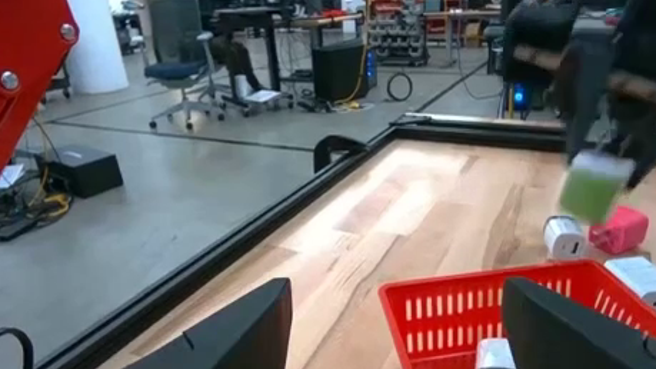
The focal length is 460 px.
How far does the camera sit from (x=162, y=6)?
3693 millimetres

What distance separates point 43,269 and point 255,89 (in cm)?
277.2

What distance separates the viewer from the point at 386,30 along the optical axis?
16.228 feet

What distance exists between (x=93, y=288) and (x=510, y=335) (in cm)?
209.7

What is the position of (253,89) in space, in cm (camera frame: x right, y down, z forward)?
(-69.2, -89.0, 447.6)

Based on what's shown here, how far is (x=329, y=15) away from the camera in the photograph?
465.0 centimetres

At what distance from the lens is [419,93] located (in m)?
4.731

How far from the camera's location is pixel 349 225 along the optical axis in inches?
19.86

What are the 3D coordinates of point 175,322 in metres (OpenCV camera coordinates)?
(-0.120, 0.109, 0.367)

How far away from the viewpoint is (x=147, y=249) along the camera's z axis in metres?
2.179

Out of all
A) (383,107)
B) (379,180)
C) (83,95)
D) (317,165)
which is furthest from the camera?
(83,95)

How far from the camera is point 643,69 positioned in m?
0.287

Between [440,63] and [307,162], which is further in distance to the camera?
[440,63]

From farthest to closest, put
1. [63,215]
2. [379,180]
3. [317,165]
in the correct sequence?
[63,215]
[317,165]
[379,180]

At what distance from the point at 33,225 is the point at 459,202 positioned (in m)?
2.616

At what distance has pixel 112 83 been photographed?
4.927 metres

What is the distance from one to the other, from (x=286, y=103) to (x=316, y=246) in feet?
14.378

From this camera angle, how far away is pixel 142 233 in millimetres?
2328

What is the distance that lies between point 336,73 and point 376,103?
47.7 centimetres

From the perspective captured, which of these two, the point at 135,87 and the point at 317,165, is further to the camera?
the point at 135,87

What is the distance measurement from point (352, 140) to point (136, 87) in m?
5.470

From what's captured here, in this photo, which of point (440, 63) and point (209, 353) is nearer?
point (209, 353)

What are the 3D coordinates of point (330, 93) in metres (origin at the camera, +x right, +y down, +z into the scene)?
(0.035, -0.872, 4.545)
